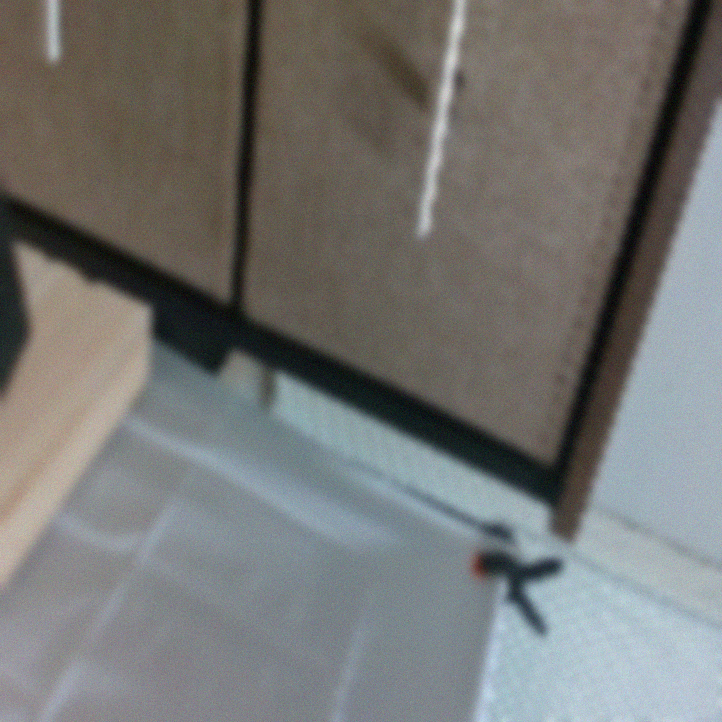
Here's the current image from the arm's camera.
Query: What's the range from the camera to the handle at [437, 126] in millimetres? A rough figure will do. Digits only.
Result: 304
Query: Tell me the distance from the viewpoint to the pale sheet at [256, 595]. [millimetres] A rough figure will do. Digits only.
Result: 763
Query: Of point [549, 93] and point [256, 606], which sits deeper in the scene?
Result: point [256, 606]
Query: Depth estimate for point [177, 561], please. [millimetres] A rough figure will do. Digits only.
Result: 760
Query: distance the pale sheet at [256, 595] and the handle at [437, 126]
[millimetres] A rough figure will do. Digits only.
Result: 552
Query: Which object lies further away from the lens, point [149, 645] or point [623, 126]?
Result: point [149, 645]
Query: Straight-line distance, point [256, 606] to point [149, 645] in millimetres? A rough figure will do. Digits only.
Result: 114
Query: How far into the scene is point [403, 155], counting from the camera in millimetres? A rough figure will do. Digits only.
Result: 353
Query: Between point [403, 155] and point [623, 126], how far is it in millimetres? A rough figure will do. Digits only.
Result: 104
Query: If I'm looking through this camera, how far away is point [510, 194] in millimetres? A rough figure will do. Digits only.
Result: 343
